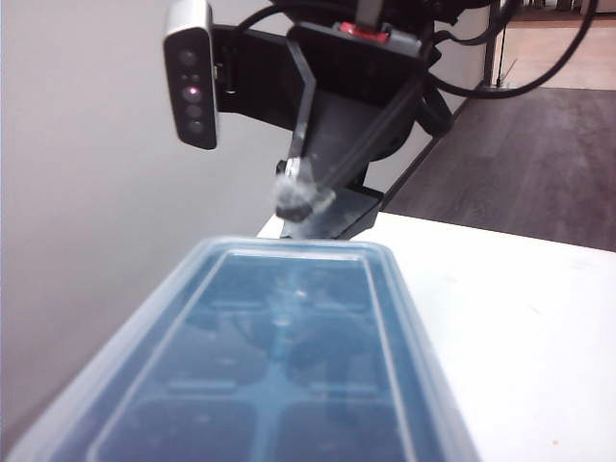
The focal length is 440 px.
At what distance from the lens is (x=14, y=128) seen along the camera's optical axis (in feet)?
1.73

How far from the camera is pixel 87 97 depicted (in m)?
0.60

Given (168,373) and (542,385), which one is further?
(542,385)

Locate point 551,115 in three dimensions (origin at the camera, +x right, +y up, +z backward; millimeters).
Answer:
(1313, 650, -2457)

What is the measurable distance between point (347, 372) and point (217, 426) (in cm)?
3.7

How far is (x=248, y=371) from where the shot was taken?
119mm

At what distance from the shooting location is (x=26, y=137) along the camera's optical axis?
543 millimetres

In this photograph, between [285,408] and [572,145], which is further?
[572,145]

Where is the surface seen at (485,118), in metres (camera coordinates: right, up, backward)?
(0.981, 0.657, -2.542)

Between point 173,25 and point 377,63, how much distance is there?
9.9cm

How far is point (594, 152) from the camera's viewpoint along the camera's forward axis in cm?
201.9

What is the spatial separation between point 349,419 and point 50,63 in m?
0.62

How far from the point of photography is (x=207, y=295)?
0.14 meters

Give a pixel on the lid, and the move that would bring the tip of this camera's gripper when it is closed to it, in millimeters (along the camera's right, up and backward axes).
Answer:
(278,356), offset (-1, 3, -28)

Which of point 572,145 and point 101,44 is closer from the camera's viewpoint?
point 101,44

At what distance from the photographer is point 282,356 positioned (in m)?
0.12

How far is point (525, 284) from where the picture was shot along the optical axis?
1.466 ft

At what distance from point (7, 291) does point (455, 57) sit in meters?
2.34
